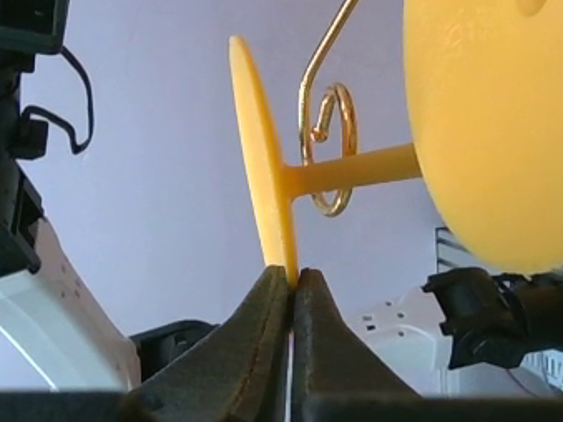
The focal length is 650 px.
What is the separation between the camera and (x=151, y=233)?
0.836 m

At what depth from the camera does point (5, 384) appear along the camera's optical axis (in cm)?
81.7

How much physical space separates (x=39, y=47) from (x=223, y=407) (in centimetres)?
22.2

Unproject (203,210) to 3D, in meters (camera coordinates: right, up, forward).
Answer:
(-0.100, 0.001, 0.847)

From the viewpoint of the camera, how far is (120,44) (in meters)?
0.807

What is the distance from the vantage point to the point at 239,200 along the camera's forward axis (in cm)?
85.6

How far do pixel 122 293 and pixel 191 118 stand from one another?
239mm

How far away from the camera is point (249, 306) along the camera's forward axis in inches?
4.68

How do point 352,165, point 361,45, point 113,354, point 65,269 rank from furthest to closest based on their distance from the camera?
point 361,45, point 113,354, point 65,269, point 352,165

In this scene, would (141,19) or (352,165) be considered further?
(141,19)

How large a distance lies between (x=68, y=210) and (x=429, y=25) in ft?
2.503

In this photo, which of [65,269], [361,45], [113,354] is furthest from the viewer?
[361,45]

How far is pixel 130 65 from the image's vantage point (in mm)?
811

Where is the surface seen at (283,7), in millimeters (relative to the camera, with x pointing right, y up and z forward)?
(3, 267, 844)

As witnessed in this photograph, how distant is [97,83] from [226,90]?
0.522 ft

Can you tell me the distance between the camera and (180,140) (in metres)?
0.833

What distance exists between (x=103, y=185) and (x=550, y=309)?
538 millimetres

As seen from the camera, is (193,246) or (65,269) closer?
(65,269)

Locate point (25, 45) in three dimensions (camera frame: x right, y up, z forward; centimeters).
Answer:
(-10.0, 6.5, 25.8)

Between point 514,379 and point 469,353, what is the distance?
8.39 inches

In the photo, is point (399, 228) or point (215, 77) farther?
point (399, 228)

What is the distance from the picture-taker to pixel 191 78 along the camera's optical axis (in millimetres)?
828

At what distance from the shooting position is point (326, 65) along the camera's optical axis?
86.4cm
